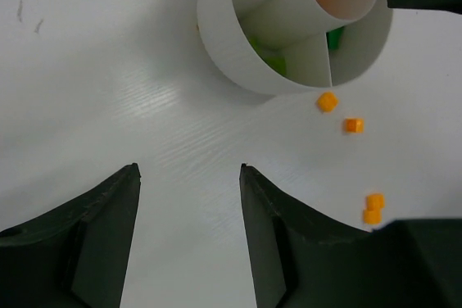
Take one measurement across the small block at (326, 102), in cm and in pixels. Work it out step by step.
Physical size ≈ 2.1 cm
Edges: (320, 109), (334, 95)
Size in the image = √((334 - 320)² + (109 - 95)²) = 20 px
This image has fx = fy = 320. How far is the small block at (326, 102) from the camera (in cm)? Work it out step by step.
Depth = focal length × physical size / size in the image = 320 × 2.1 / 20 = 33.6 cm
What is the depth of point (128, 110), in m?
0.28
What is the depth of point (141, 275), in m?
0.29
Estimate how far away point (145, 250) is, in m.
0.29
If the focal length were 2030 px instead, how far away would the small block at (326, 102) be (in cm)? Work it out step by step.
Depth = focal length × physical size / size in the image = 2030 × 2.1 / 20 = 213.2 cm
